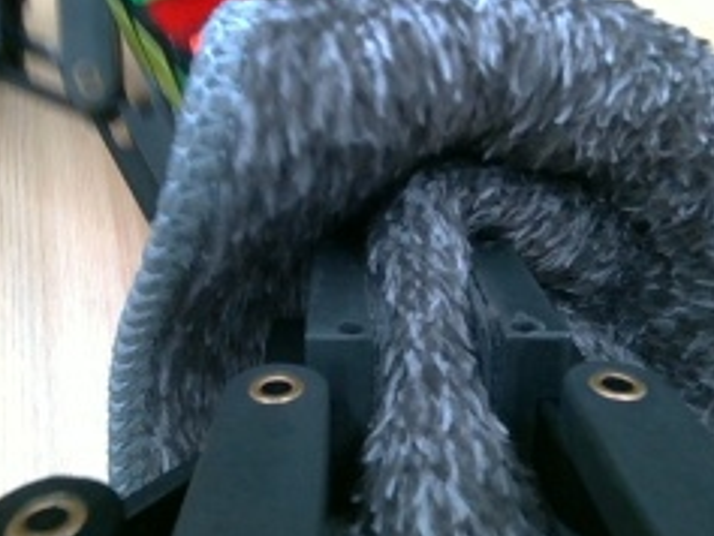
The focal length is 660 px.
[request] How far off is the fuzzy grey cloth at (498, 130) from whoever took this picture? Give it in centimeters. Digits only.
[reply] 8.6
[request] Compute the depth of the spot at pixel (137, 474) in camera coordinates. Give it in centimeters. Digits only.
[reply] 9.5
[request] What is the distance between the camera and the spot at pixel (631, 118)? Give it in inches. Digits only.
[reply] 3.3
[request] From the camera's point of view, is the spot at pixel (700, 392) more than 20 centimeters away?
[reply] no
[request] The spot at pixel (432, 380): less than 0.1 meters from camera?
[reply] yes
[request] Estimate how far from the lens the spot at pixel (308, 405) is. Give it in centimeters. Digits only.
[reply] 6.8
